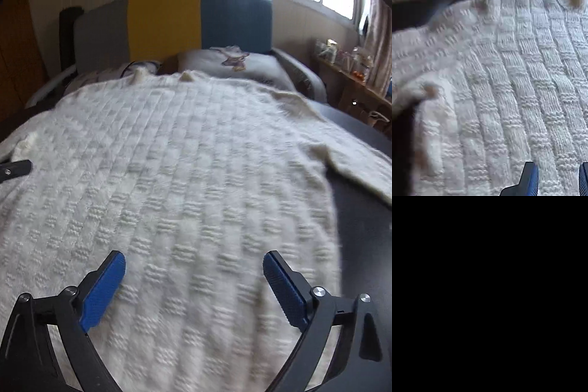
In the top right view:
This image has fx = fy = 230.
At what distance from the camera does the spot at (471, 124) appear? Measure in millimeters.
167
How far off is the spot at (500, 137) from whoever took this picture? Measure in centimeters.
15.7
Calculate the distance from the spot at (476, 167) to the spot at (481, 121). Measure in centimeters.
3.5
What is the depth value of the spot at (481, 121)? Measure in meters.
0.167
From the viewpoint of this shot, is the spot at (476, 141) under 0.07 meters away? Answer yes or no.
no
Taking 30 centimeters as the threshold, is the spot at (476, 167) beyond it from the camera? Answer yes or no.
no
